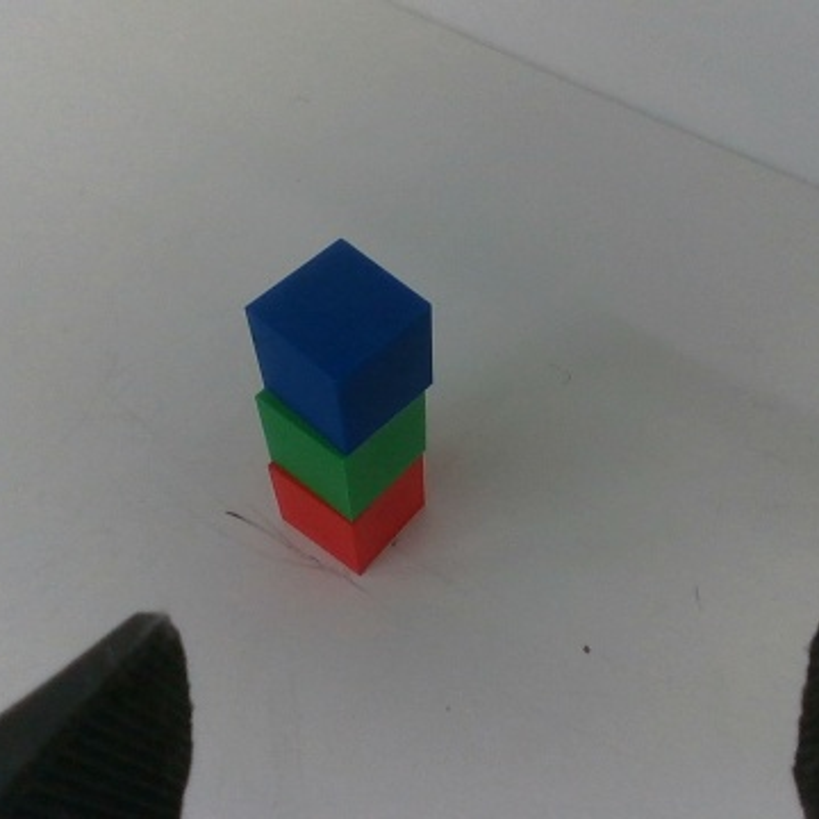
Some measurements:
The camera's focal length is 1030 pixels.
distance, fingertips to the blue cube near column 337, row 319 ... 27.1 cm
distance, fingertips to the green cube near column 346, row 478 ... 30.1 cm
